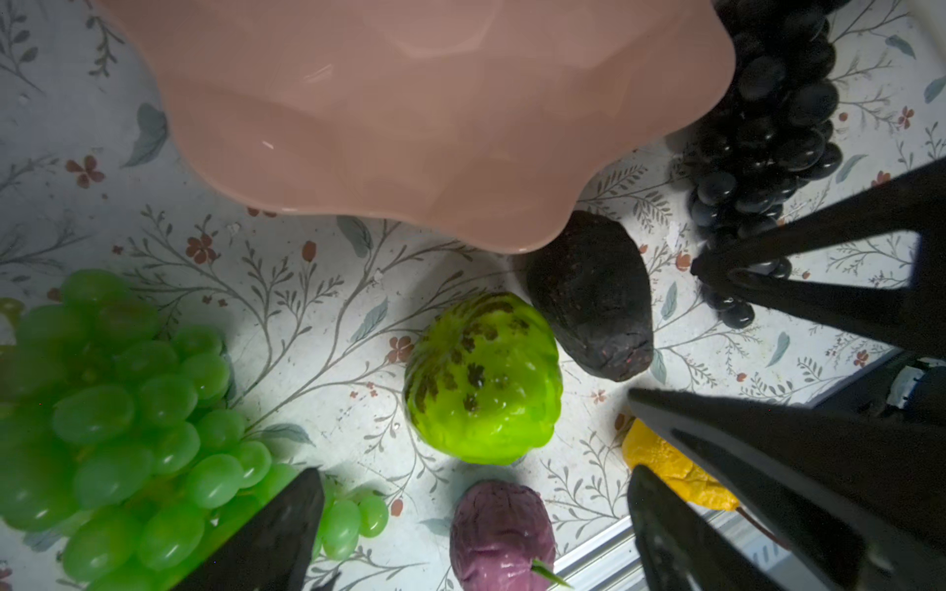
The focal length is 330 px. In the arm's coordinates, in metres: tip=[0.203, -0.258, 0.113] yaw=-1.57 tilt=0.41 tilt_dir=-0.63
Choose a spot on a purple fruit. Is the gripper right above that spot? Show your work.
Purple fruit: pixel (502, 538)
Spot straight below the gripper: (450, 423)
Offset right in the picture ~ 0.030 m
Offset up in the picture ~ -0.072 m
Picture right, in the arm's axes = (cos(yaw), sin(yaw)) = (cos(-1.57), sin(-1.57)) = (0.001, -1.000)
Picture up, in the arm's axes = (-sin(yaw), cos(yaw)) = (1.000, 0.001)
Move = offset right * picture right + offset up * picture up = 0.030 * (0.001, -1.000) + (-0.072) * (1.000, 0.001) = (-0.072, -0.030) m
Target = tip + move = (0.203, -0.258) + (-0.072, -0.030) = (0.131, -0.288) m
Length of the move = sqrt((-0.072)**2 + (-0.030)**2) = 0.078 m
Lined up (within 0.02 m)? 0.078 >= 0.02, so no
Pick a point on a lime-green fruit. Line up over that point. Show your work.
Lime-green fruit: pixel (484, 378)
Spot straight below the gripper: (450, 423)
Offset right in the picture ~ 0.013 m
Offset up in the picture ~ 0.017 m
Picture right, in the arm's axes = (cos(yaw), sin(yaw)) = (cos(-1.57), sin(-1.57)) = (0.001, -1.000)
Picture up, in the arm's axes = (-sin(yaw), cos(yaw)) = (1.000, 0.001)
Move = offset right * picture right + offset up * picture up = 0.013 * (0.001, -1.000) + 0.017 * (1.000, 0.001) = (0.017, -0.013) m
Target = tip + move = (0.203, -0.258) + (0.017, -0.013) = (0.220, -0.271) m
Length of the move = sqrt(0.017**2 + (-0.013)**2) = 0.021 m
Lined up to begin with (within 0.02 m)? 0.021 >= 0.02, so no
